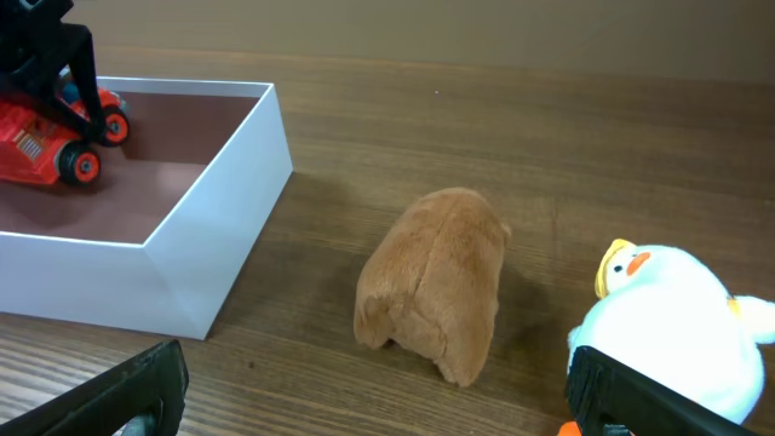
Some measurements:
The estimated width of the brown plush is 0.071 m.
Straight-line distance, the brown plush at (426, 300) to the white penguin-like toy at (682, 331): 0.112 m.
Relative to the camera, the brown plush sits at a depth of 0.196 m.
